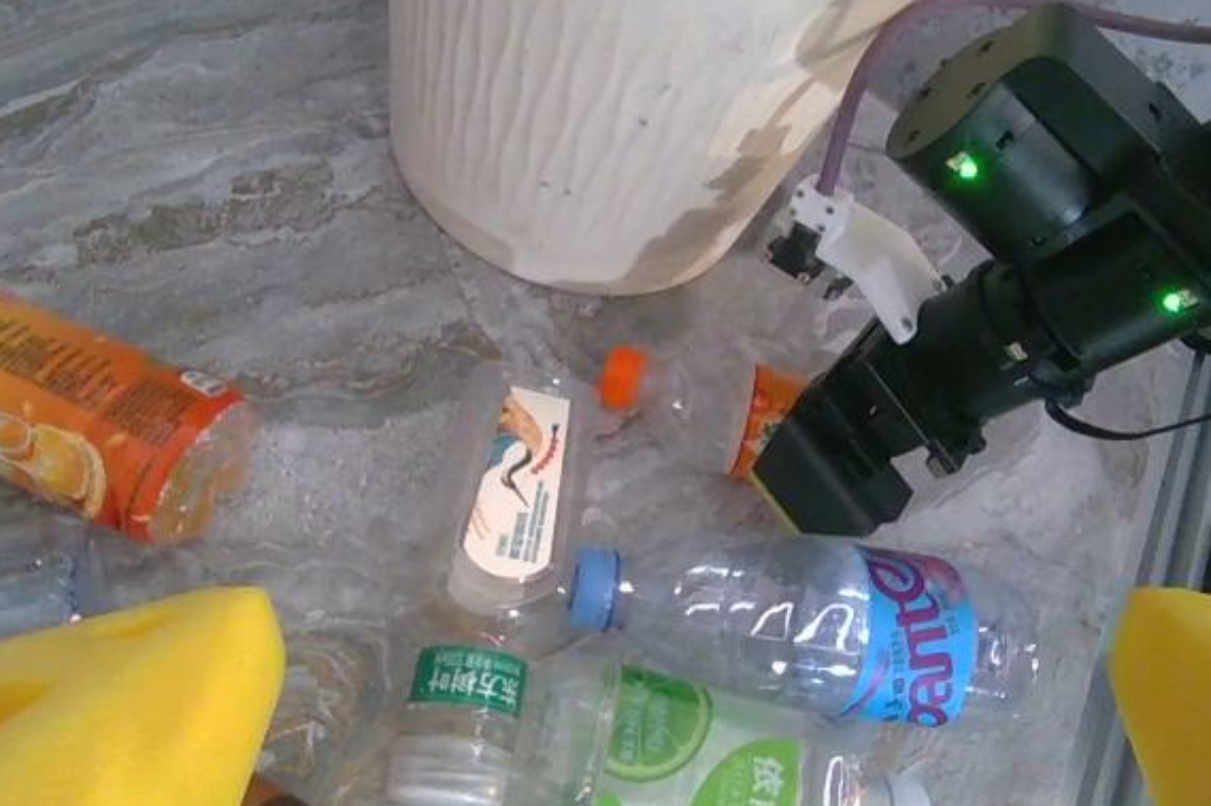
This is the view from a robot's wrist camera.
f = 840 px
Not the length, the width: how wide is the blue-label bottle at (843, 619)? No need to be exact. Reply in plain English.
The blue-label bottle at (843, 619) is roughly 67 mm across.

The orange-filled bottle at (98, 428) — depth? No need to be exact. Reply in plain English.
The range from the camera to the orange-filled bottle at (98, 428) is 276 mm.

